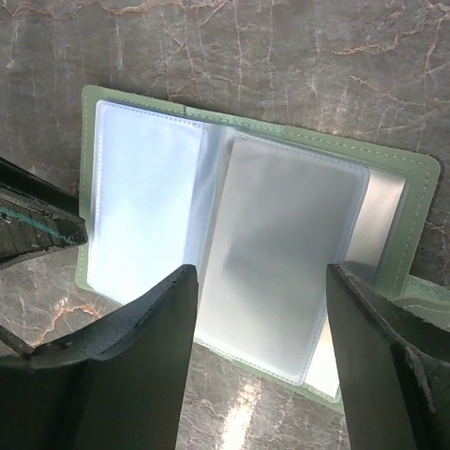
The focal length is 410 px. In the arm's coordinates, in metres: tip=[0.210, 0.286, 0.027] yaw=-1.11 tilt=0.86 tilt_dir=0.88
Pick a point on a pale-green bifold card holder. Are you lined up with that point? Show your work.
Pale-green bifold card holder: at (257, 201)
Where the gripper would land if it went straight down: (280, 264)
Error right in the picture: about -0.009 m
Error up in the picture: about 0.026 m
Picture right, in the arm's axes = (cos(yaw), sin(yaw)) = (cos(-1.11), sin(-1.11)) = (0.445, -0.896)
Picture up, in the arm's axes = (-sin(yaw), cos(yaw)) = (0.896, 0.445)
Move = error right * picture right + error up * picture up = -0.009 * (0.445, -0.896) + 0.026 * (0.896, 0.445) = (0.019, 0.020) m
New position = tip + move = (0.210, 0.286) + (0.019, 0.020) = (0.229, 0.306) m
Distance to move = sqrt(0.019^2 + 0.020^2) = 0.028 m
Lined up (within 0.02 m)? 0.028 >= 0.02, so no
